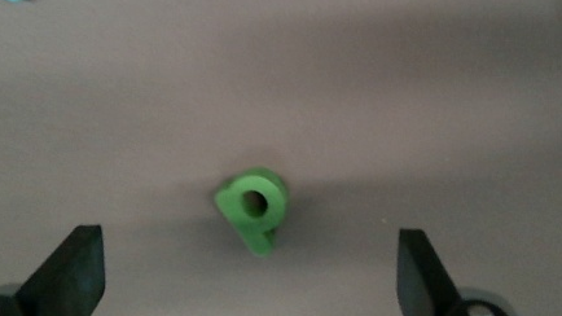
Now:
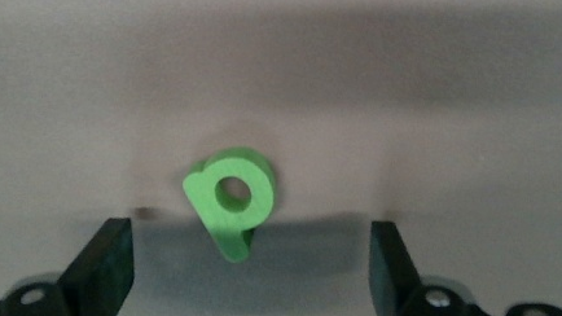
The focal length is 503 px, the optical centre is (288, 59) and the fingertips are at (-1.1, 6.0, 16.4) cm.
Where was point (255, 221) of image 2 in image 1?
[273, 224]
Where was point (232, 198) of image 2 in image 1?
[253, 206]
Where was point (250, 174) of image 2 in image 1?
[265, 187]
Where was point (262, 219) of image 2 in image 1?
[278, 222]
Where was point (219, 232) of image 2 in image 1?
[246, 234]
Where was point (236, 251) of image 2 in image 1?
[261, 249]
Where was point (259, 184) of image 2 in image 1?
[273, 195]
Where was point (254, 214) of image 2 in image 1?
[271, 218]
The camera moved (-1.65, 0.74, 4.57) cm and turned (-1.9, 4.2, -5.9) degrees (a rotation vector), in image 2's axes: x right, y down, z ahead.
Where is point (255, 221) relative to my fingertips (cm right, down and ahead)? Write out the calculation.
Same point in image 1: (273, 224)
Lens distortion: small
Corrected for the turn = (273, 224) rotated by (1.9, -4.2, 5.9) degrees = (220, 202)
Parallax in x = 220 - 255 = -35 px
Pixels from centre = 220 - 288 = -68 px
Depth = (focal length * move right - pixels from centre * move ahead) / parallax = (503 * (-1.65) - (-68) * 4.57) / (-35) = (-829.95 - (-310.76)) / (-35) = -519.19 / (-35) = 14.8 cm
Right of the camera = (x - centre x) * depth / focal length = (255 - 288) * 14.8 / 503 = -1.0 cm
Down from the camera = (y - centre y) * depth / focal length = (221 - 59) * 14.8 / 503 = 4.8 cm
From the fingertips = (right, down, depth) - fingertips = (-1.0, 4.8, 14.8) - (-1.1, 6.0, 16.4) = (0.1, -1.2, -1.6) cm
Between the fingers? maybe
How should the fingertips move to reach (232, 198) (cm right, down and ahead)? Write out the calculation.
Same point in image 1: (253, 206)
Lens distortion: small
Corrected for the turn = (253, 206) rotated by (1.9, -4.2, 5.9) degrees = (202, 183)
Parallax in x = 202 - 232 = -30 px
Pixels from centre = 202 - 288 = -86 px
Depth = (focal length * move right - pixels from centre * move ahead) / parallax = (503 * (-1.65) - (-86) * 4.57) / (-30) = (-829.95 - (-393.02)) / (-30) = -436.93 / (-30) = 14.6 cm
Right of the camera = (x - centre x) * depth / focal length = (232 - 288) * 14.6 / 503 = -1.6 cm
Down from the camera = (y - centre y) * depth / focal length = (198 - 59) * 14.6 / 503 = 4.0 cm
From the fingertips = (right, down, depth) - fingertips = (-1.6, 4.0, 14.6) - (-1.1, 6.0, 16.4) = (-0.5, -2.0, -1.8) cm
Between the fingers? no
